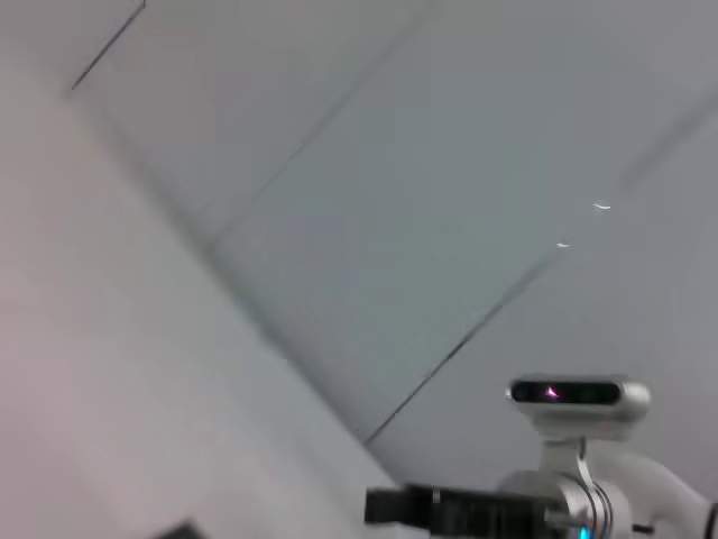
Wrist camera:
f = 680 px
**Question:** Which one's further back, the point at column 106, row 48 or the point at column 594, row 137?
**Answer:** The point at column 106, row 48 is farther.

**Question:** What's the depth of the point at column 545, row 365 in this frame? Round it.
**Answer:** Around 0.87 meters.

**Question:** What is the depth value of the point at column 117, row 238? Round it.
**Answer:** 0.81 meters from the camera.

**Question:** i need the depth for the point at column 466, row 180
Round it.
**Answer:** It's about 0.93 meters away.

